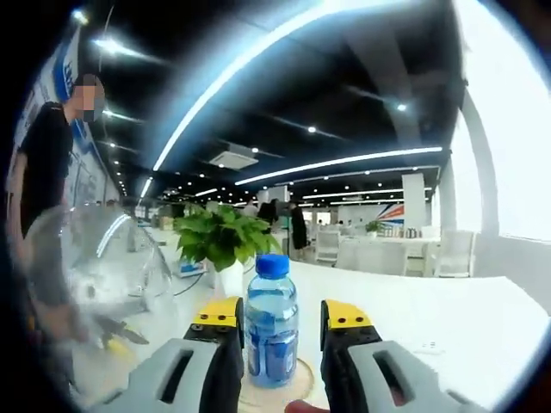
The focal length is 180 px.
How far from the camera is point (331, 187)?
501.1 centimetres

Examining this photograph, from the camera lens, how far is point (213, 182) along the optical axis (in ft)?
17.096

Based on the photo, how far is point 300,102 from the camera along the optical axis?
8.094ft

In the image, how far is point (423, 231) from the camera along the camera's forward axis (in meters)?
2.579

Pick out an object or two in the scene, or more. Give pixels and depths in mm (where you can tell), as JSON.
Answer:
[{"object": "potted green plant", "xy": [224, 243], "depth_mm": 556}, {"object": "dome", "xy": [95, 284]}, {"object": "bottle", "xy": [270, 331], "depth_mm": 175}]

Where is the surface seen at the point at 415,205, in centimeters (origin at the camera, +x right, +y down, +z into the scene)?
(345.5, -17.3, 382.8)

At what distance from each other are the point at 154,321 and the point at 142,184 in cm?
596.5

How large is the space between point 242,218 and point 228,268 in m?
0.189

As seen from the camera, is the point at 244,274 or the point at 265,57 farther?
the point at 265,57

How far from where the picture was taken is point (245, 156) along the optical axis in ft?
13.329

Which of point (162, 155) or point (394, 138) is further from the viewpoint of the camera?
point (162, 155)

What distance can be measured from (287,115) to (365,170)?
8.736ft

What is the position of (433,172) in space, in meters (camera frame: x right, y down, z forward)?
(4.043, -1.059, 3.552)

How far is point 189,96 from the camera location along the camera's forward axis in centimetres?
212.2

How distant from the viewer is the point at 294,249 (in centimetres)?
415.4

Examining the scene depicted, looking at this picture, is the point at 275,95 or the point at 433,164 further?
the point at 433,164

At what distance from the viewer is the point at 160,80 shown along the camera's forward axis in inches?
64.85

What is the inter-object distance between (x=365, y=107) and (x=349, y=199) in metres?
2.952
